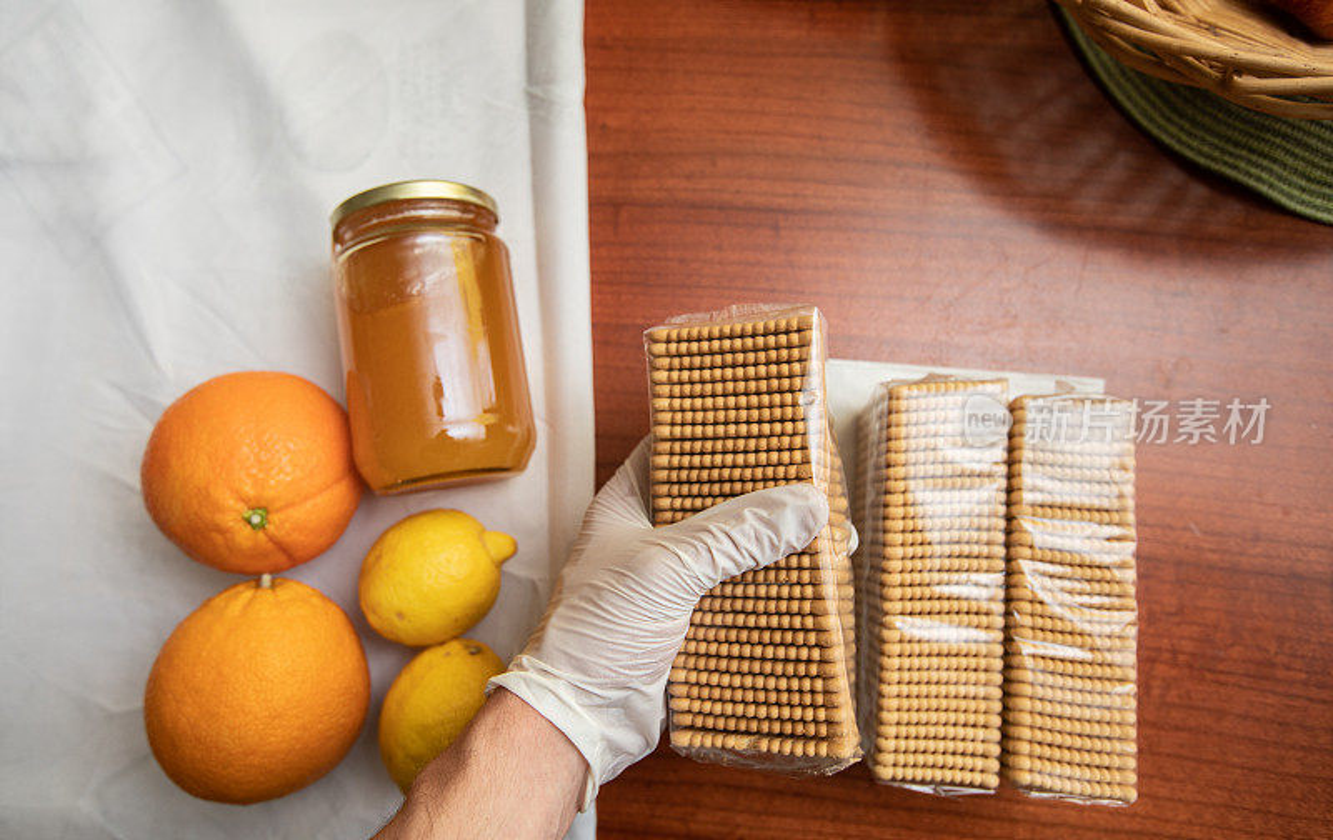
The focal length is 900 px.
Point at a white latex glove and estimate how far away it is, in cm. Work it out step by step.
Pixel: (640, 607)
Opposite edges: (550, 720), (800, 484)
Span in the image = √((800 − 550)² + (720 − 484)²) = 344 px
Physical span ≈ 14.4 cm
Distance = focal length × physical span ÷ span in the image = 900 × 14.4 ÷ 344 = 37.7 cm
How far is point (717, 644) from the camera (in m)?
0.361
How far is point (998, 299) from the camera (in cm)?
45.7
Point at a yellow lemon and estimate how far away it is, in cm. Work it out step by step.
Pixel: (432, 577)
Opposite edges: (365, 617), (507, 534)
Span in the image = √((507 − 365)² + (617 − 534)²) = 164 px
Physical span ≈ 7.2 cm
Distance = focal length × physical span ÷ span in the image = 900 × 7.2 ÷ 164 = 39.5 cm
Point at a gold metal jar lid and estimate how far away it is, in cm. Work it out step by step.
Pixel: (414, 194)
Opposite edges: (334, 209), (494, 199)
Span in the image = √((494 − 334)² + (209 − 199)²) = 160 px
Physical span ≈ 6.9 cm
Distance = focal length × physical span ÷ span in the image = 900 × 6.9 ÷ 160 = 38.8 cm
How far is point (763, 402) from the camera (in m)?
0.352
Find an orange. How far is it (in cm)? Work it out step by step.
Pixel: (257, 692)
Opposite edges: (169, 775), (342, 610)
Span in the image = √((342 − 169)² + (775 − 610)²) = 239 px
Physical span ≈ 10.1 cm
Distance = focal length × physical span ÷ span in the image = 900 × 10.1 ÷ 239 = 38.0 cm
